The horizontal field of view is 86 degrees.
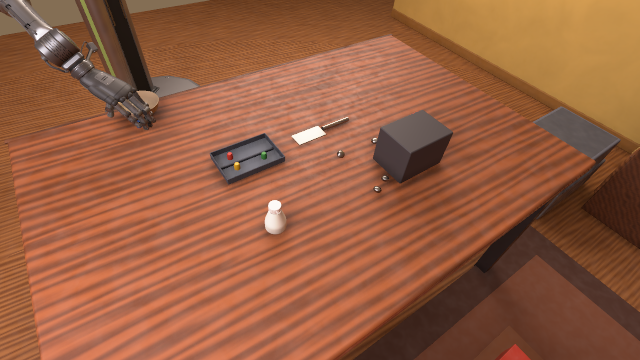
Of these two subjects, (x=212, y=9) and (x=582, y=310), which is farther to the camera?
(x=212, y=9)

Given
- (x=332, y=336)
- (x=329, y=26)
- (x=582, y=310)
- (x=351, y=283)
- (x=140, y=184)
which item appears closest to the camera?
(x=332, y=336)

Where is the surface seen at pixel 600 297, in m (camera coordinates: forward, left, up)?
(1.672, -1.364, -0.572)

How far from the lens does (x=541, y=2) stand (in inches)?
100.39

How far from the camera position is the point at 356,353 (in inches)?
56.65

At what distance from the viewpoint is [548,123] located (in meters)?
1.952

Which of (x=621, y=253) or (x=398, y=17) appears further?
(x=398, y=17)

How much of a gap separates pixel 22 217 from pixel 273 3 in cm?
358.8

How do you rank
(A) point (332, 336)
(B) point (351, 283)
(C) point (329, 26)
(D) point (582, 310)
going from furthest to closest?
(C) point (329, 26) → (D) point (582, 310) → (B) point (351, 283) → (A) point (332, 336)

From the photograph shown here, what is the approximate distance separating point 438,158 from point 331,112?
16.32 inches

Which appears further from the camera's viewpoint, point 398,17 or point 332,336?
point 398,17

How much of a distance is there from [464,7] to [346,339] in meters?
3.228

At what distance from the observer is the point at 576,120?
1.991 metres

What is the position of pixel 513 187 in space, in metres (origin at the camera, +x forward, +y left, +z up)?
(1.062, -0.598, -0.023)

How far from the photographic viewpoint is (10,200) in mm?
1832

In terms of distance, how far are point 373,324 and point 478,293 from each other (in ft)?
3.672

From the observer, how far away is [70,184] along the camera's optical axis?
3.126ft

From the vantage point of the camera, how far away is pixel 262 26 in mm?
3411

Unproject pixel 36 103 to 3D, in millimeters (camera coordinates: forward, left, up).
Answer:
(2382, 1965, 530)

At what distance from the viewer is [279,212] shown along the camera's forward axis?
0.845 meters

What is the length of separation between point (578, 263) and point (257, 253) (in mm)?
1813

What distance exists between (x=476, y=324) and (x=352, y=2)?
3.657m

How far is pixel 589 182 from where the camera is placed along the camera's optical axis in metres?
2.229
